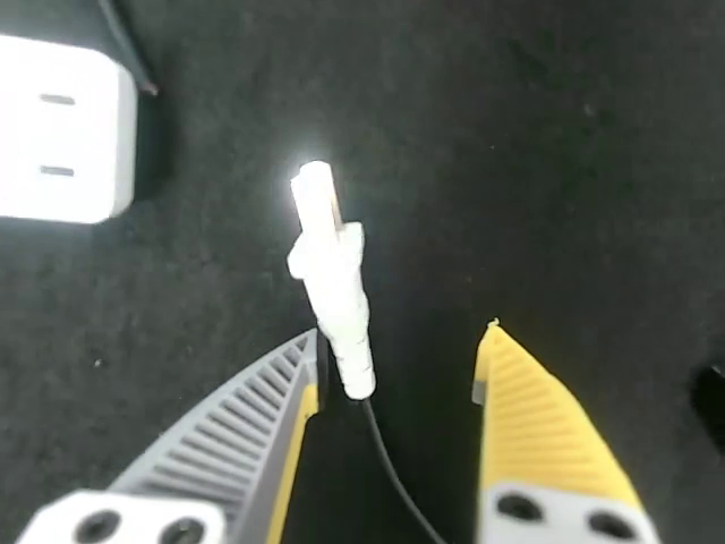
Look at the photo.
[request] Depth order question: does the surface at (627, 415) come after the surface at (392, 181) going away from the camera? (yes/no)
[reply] yes
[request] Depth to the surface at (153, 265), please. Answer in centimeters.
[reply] 12 cm
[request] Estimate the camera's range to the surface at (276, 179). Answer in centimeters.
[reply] 12 cm
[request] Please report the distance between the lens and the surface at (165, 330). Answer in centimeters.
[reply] 12 cm
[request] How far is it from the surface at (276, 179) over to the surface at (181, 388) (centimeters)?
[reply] 6 cm
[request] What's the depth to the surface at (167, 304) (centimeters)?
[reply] 12 cm
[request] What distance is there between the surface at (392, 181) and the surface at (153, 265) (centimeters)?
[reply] 6 cm
